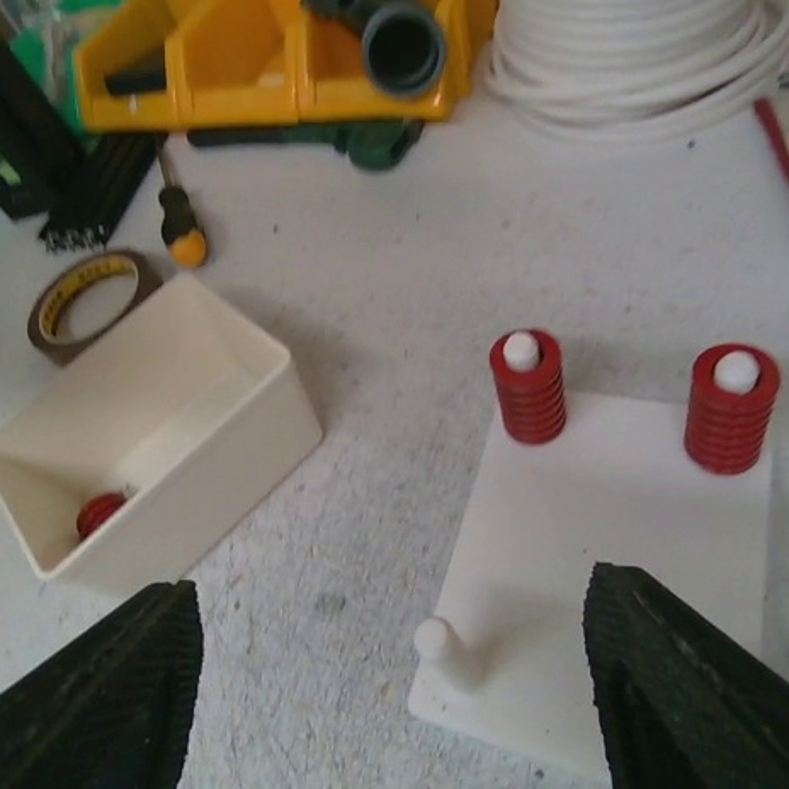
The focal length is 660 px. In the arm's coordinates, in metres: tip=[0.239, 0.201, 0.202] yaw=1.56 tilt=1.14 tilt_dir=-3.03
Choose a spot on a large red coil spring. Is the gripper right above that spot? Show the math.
Large red coil spring: pixel (533, 393)
Going straight down, the gripper lands at: (521, 776)
Offset right in the image ≈ 0.027 m
Offset up in the image ≈ 0.128 m
Image right, in the arm's axes = (cos(yaw), sin(yaw)) = (cos(1.56), sin(1.56)) = (0.011, 1.000)
Image up, in the arm's axes = (-sin(yaw), cos(yaw)) = (-1.000, 0.011)
Move = offset right × image right + offset up × image up = 0.027 × (0.011, 1.000) + 0.128 × (-1.000, 0.011) = (-0.128, 0.028) m
Goal = tip + move = (0.239, 0.201) + (-0.128, 0.028) = (0.111, 0.229) m
Length of the move = √((-0.128)² + 0.028²) = 0.131 m
Lined up (within 0.02 m)? 0.131 ≥ 0.02, so no
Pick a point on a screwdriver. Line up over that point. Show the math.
Screwdriver: pixel (184, 237)
Going straight down, the gripper lands at: (521, 776)
Offset right in the image ≈ -0.195 m
Offset up in the image ≈ 0.334 m
Image right, in the arm's axes = (cos(yaw), sin(yaw)) = (cos(1.56), sin(1.56)) = (0.011, 1.000)
Image up, in the arm's axes = (-sin(yaw), cos(yaw)) = (-1.000, 0.011)
Move = offset right × image right + offset up × image up = -0.195 × (0.011, 1.000) + 0.334 × (-1.000, 0.011) = (-0.336, -0.191) m
Goal = tip + move = (0.239, 0.201) + (-0.336, -0.191) = (-0.097, 0.010) m
Length of the move = √((-0.336)² + (-0.191)²) = 0.386 m
Lined up before the move (within 0.02 m)? 0.386 ≥ 0.02, so no
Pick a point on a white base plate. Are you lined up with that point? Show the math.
White base plate: pixel (611, 492)
Going straight down, the gripper lands at: (521, 776)
Offset right in the image ≈ 0.053 m
Offset up in the image ≈ 0.110 m
Image right, in the arm's axes = (cos(yaw), sin(yaw)) = (cos(1.56), sin(1.56)) = (0.011, 1.000)
Image up, in the arm's axes = (-sin(yaw), cos(yaw)) = (-1.000, 0.011)
Move = offset right × image right + offset up × image up = 0.053 × (0.011, 1.000) + 0.110 × (-1.000, 0.011) = (-0.109, 0.054) m
Goal = tip + move = (0.239, 0.201) + (-0.109, 0.054) = (0.130, 0.255) m
Length of the move = √((-0.109)² + 0.054²) = 0.122 m
Lined up (within 0.02 m)? 0.122 ≥ 0.02, so no
